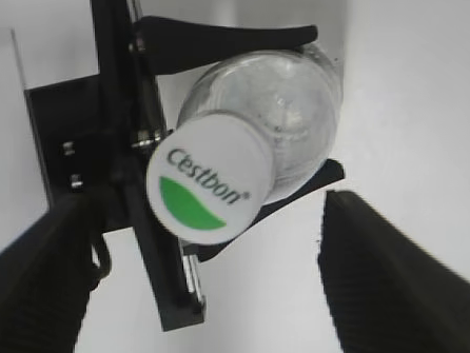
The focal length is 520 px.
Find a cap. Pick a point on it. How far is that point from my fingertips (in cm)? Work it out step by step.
Where the fingertips would meet: pixel (207, 231), depth ≈ 12.1 cm
Cap: pixel (207, 187), depth ≈ 13.3 cm
Ahead = object depth − fingertip depth = 13.3 − 12.1 = 1.2 cm
Right of the fingertips ≈ 0.0 cm
Down from the fingertips ≈ -0.9 cm
Straight-line distance = √(ahead² + right² + down²) = √(1.2² + 0.0² + (-0.9)²) = 1.5 cm
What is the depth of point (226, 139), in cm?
13.4
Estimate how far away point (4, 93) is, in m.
0.15
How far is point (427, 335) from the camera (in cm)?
6.9
